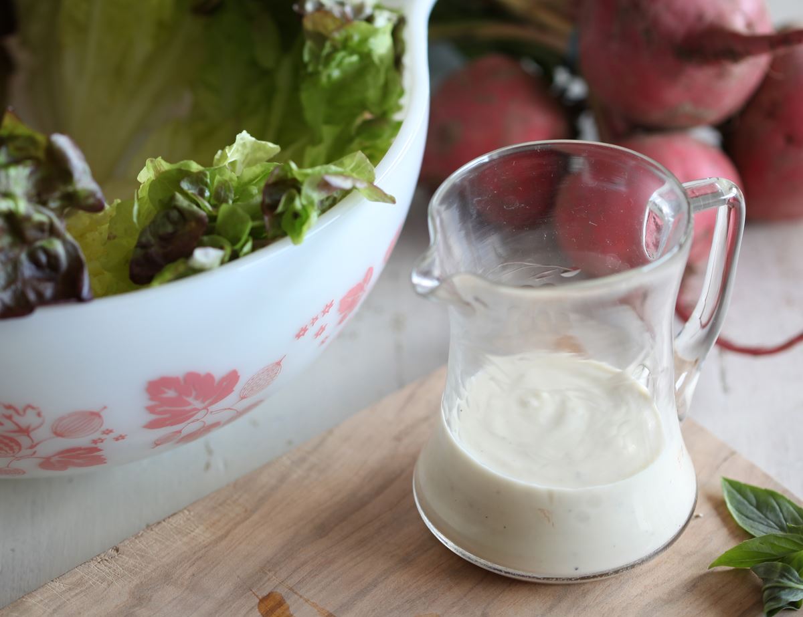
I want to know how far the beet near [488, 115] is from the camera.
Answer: 48.1 cm
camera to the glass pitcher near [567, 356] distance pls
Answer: 34.4 cm
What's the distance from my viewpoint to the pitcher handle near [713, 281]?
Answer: 36.0 cm
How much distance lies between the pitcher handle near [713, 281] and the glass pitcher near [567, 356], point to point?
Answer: 4.6 cm
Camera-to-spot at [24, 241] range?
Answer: 30.5 cm
